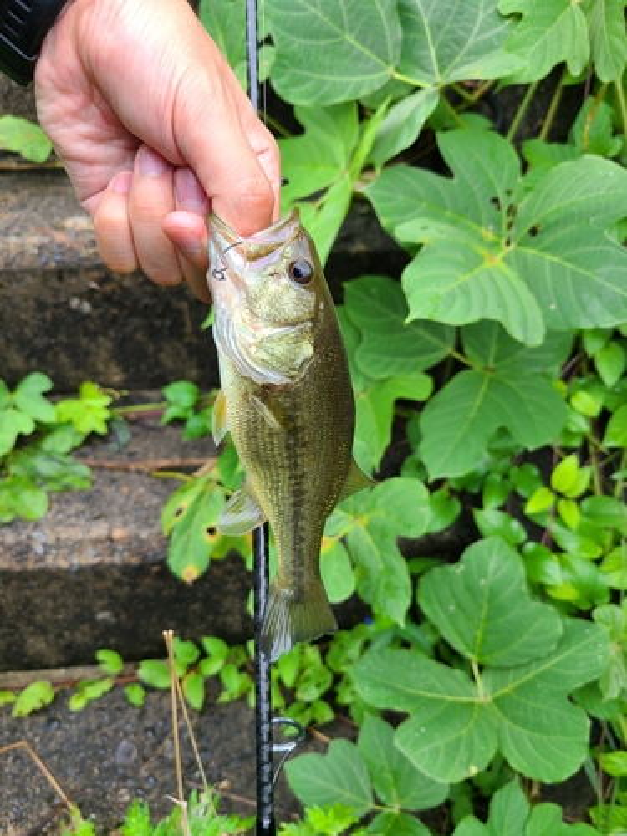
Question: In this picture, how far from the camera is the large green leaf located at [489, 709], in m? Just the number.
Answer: 0.569

